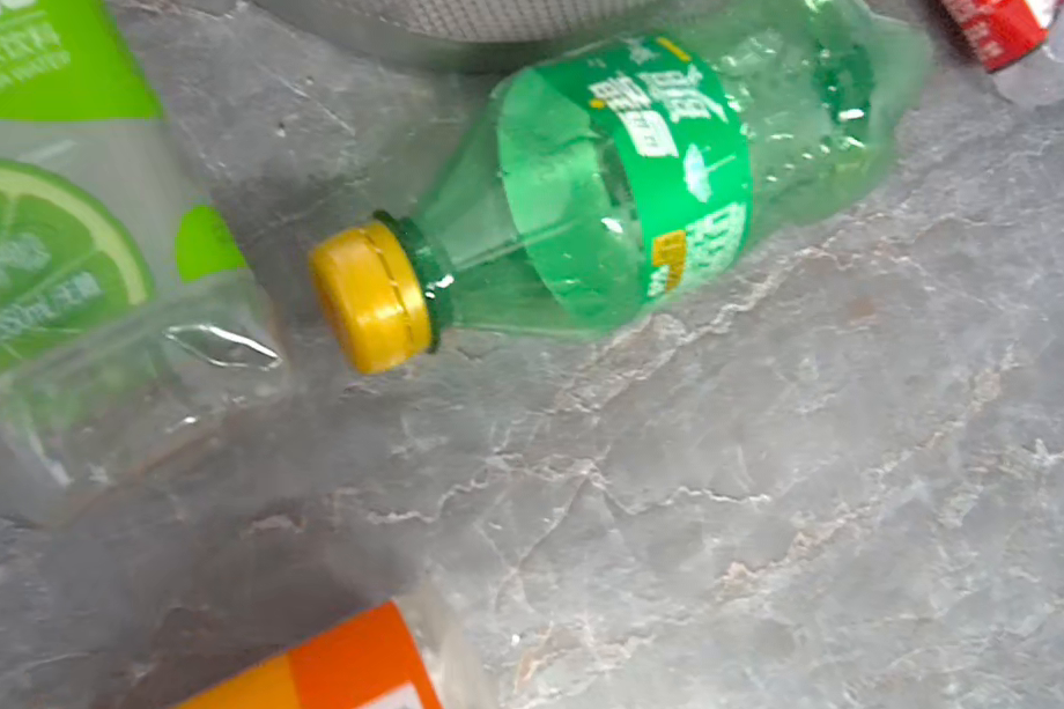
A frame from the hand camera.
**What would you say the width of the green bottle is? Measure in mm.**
55mm

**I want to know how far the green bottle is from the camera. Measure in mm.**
165mm

